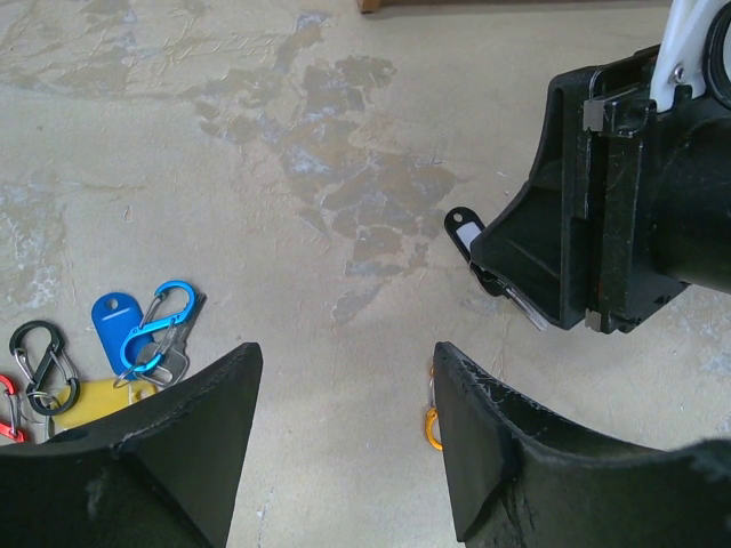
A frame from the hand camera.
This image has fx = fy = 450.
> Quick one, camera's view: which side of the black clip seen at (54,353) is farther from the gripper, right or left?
left
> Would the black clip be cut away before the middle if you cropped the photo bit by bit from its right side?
no
